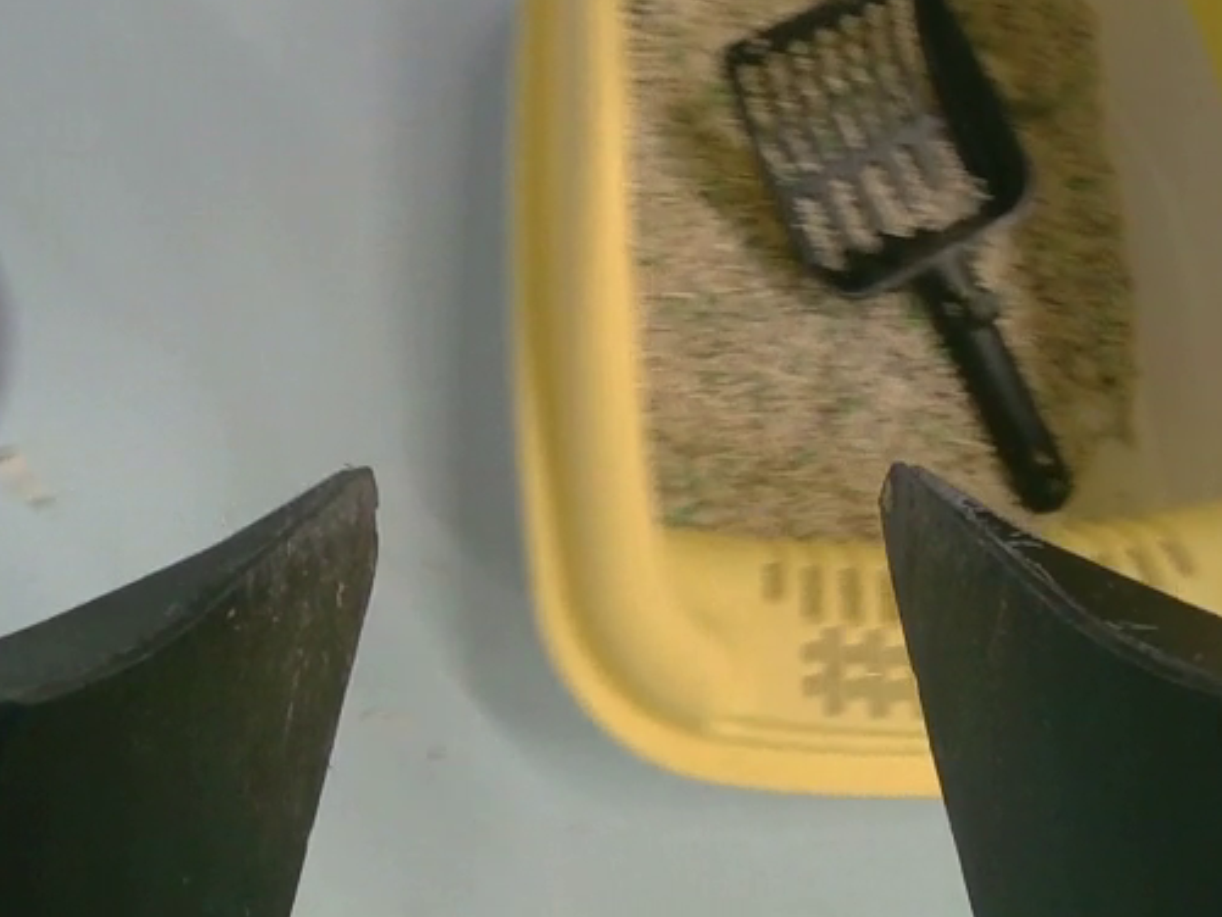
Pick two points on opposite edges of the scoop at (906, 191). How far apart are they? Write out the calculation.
True size ≈ 22.7 cm
Edge pixels: (814, 5), (1060, 503)
Size in the image = sqrt((1060 - 814)^2 + (503 - 5)^2) = 555 px
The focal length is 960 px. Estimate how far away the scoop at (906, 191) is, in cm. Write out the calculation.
Distance = focal length * true size / size in the image = 960 * 22.7 / 555 = 39.3 cm
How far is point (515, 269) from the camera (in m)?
0.323
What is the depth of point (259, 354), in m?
0.396
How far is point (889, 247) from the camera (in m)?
0.395
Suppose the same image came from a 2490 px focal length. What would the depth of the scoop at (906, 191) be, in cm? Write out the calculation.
Distance = focal length * true size / size in the image = 2490 * 22.7 / 555 = 101.8 cm
